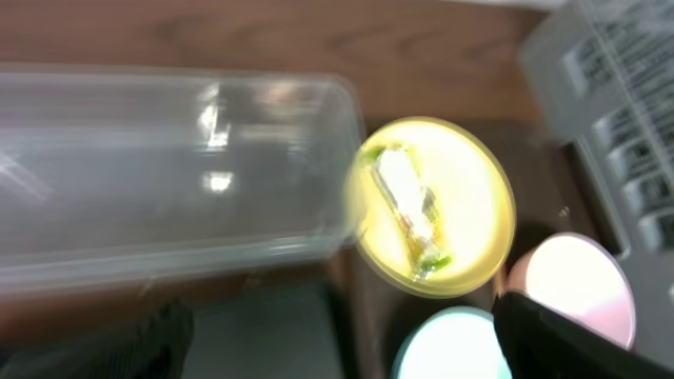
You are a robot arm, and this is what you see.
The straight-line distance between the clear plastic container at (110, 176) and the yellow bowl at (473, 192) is 0.37 m.
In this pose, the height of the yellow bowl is 0.11 m.
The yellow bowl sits 0.39 m from the camera.
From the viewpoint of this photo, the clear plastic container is 0.31 m away.
